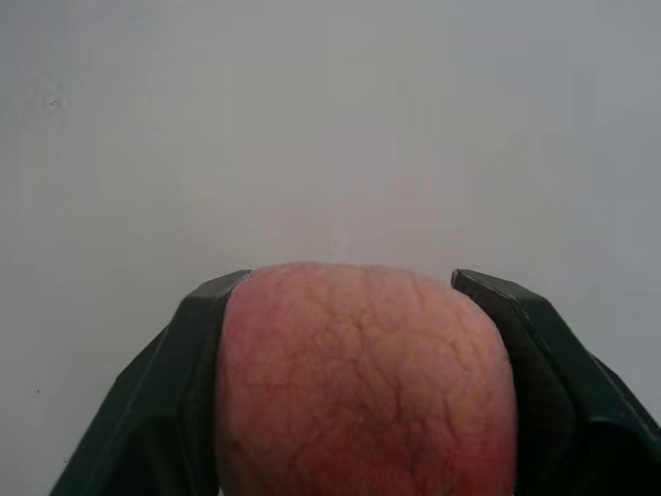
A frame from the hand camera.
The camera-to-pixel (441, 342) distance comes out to 6.2 centimetres.
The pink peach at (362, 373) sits 5.9 centimetres from the camera.
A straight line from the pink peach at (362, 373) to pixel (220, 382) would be 2.2 centimetres long.
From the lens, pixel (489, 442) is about 5.9 centimetres away.
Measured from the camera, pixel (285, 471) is 5.7 centimetres away.
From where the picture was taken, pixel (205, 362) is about 6.1 centimetres away.
